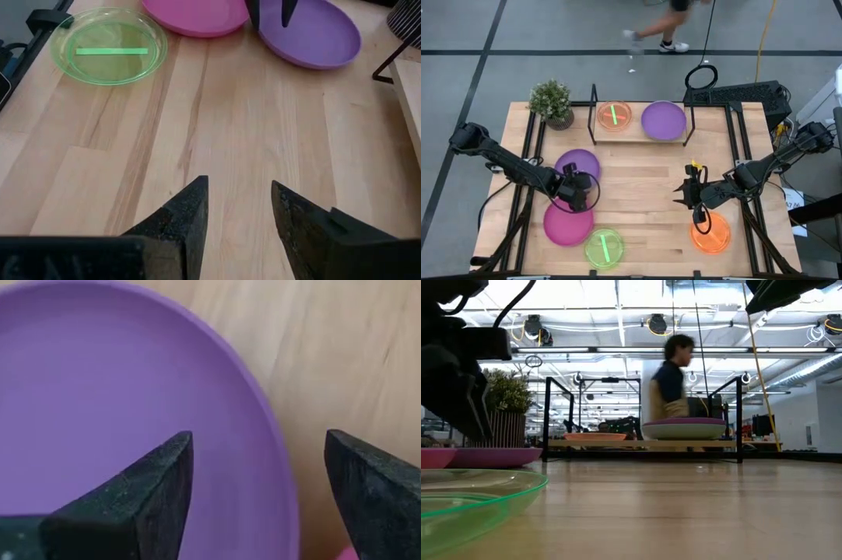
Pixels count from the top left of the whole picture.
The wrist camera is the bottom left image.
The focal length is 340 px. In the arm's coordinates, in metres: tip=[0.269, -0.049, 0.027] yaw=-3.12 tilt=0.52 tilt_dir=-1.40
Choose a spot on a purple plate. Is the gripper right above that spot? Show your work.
Purple plate: at (51, 408)
Going straight down, the gripper lands at: (261, 449)
Gap right in the picture ≈ -0.098 m
Gap up in the picture ≈ 0.019 m
Picture right, in the arm's axes = (cos(yaw), sin(yaw)) = (cos(-3.12), sin(-3.12)) = (-1.000, -0.022)
Picture up, in the arm's axes = (-sin(yaw), cos(yaw)) = (0.022, -1.000)
Move = gap right × picture right + gap up × picture up = -0.098 × (-1.000, -0.022) + 0.019 × (0.022, -1.000) = (0.098, -0.017) m
New position = tip + move = (0.269, -0.049) + (0.098, -0.017) = (0.367, -0.066) m
Length of the move = √(0.098² + (-0.017)²) = 0.099 m
Lined up (within 0.02 m)? 0.099 ≥ 0.02, so no
